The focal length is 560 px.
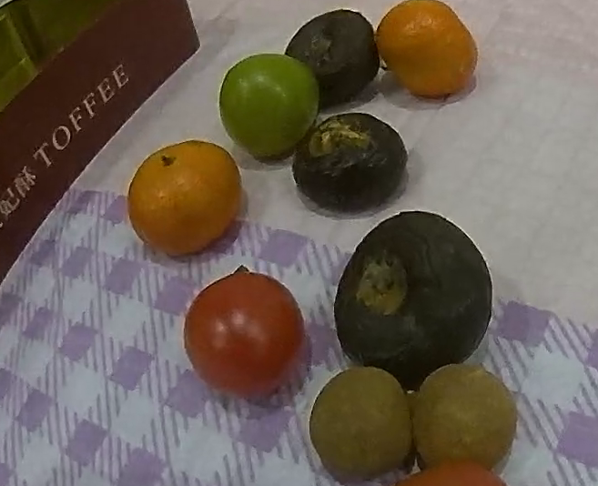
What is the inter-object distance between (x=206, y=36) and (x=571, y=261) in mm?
231

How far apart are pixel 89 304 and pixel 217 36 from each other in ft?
0.557

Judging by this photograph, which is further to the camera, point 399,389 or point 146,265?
point 146,265

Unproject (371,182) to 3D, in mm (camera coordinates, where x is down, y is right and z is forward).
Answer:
(-19, 21, 170)

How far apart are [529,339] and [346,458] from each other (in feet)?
0.196

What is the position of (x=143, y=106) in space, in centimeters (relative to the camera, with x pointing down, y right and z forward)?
(-6.8, -7.7, 26.1)

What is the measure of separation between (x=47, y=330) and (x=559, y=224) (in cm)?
17.3

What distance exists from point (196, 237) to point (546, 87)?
0.144 meters

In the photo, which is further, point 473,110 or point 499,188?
point 473,110

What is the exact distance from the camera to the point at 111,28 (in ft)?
0.760

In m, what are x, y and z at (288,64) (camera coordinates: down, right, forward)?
(-0.063, -0.006, 0.192)

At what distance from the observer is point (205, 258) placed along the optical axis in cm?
18.3

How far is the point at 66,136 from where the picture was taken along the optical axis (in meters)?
0.228

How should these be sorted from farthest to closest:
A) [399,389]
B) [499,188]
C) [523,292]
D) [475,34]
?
[475,34] > [499,188] > [523,292] > [399,389]

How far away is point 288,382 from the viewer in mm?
145

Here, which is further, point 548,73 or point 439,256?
point 548,73

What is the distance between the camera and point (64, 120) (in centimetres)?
22.4

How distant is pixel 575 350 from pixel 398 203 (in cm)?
7.4

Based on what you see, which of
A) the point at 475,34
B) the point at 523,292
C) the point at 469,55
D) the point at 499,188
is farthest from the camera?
the point at 475,34

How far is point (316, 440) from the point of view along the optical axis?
11.7 cm

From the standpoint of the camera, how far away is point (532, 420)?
122mm

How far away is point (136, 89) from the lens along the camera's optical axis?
0.840ft

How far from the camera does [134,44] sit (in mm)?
245
